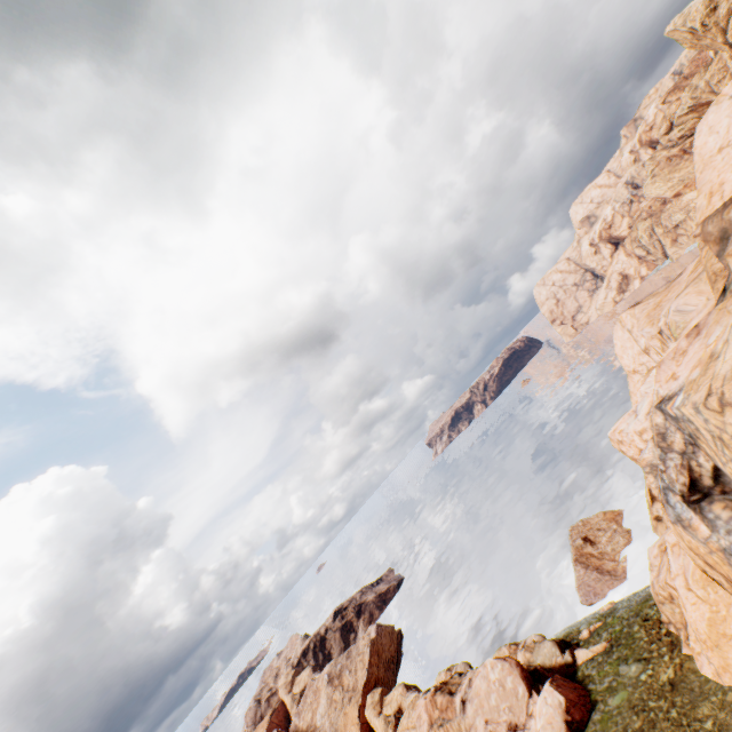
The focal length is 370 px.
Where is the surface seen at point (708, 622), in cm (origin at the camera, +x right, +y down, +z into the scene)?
(2160, 1619, 2308)

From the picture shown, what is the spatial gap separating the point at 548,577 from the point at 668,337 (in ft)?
129

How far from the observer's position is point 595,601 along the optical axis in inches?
1658

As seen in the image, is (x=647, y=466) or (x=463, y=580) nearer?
(x=647, y=466)

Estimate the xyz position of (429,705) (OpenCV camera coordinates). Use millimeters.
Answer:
(6325, 33791, 36469)

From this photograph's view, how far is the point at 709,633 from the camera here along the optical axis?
23016 mm

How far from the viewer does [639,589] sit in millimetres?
38500

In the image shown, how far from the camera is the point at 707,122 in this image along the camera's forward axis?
29625 millimetres

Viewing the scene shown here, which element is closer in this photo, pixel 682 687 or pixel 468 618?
pixel 682 687

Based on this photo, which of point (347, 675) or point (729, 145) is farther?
point (347, 675)

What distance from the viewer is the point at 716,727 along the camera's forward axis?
20625mm

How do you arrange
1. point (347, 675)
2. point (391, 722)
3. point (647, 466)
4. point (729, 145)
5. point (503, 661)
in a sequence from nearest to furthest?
point (647, 466) < point (729, 145) < point (503, 661) < point (391, 722) < point (347, 675)

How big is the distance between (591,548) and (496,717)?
2465 cm

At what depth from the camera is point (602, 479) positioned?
59812mm

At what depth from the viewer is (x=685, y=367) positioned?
1377 centimetres

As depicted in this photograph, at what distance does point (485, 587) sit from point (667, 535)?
46497 mm

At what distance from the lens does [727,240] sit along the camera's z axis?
21.8 m

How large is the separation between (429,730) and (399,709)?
75.9 feet

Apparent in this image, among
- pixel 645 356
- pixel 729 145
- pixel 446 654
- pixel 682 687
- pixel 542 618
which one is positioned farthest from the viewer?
pixel 446 654

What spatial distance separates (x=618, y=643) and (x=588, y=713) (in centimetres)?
712

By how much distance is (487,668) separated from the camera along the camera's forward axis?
35656mm

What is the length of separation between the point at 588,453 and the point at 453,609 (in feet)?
129

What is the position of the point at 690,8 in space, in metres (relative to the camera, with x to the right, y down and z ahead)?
(68.99, -76.05, 77.88)
